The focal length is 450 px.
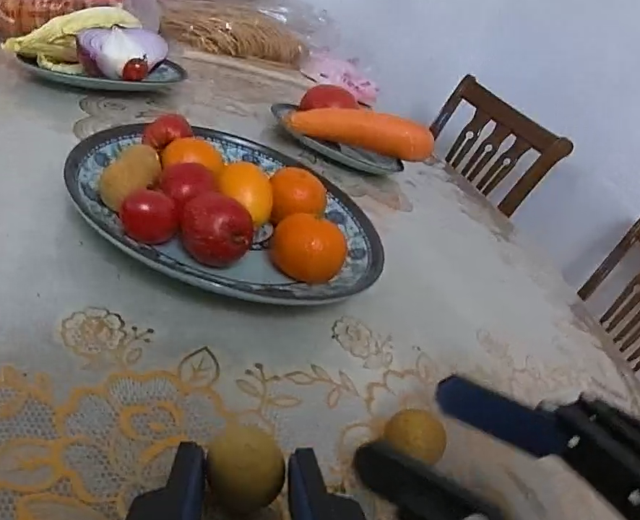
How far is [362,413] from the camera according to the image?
16.8cm

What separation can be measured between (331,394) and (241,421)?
4.3 cm

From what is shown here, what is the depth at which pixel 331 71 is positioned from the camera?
753 mm

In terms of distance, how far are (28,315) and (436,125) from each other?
1344 millimetres

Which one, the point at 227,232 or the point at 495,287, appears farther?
the point at 495,287

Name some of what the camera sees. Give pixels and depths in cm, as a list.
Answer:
- blue patterned plate (336,286): 20.8 cm
- onion (120,49): 33.1 cm
- carrot (358,132): 40.4 cm
- yellow-brown round fruit (245,468): 10.3 cm

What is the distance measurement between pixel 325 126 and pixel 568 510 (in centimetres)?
33.8

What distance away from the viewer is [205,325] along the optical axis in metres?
0.168

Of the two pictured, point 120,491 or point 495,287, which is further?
point 495,287

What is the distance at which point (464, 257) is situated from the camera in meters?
0.373

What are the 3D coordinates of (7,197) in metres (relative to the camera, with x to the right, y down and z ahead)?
(-0.150, -0.038, 0.178)

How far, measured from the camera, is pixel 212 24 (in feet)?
2.072

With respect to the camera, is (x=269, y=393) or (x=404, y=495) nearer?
(x=404, y=495)

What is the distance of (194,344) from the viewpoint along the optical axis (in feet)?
0.517

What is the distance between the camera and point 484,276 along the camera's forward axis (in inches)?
14.26

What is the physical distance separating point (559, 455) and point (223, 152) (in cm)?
26.1

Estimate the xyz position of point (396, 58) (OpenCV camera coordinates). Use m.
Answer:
(0.287, -0.712, 1.427)

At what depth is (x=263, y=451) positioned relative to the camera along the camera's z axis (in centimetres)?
10.8
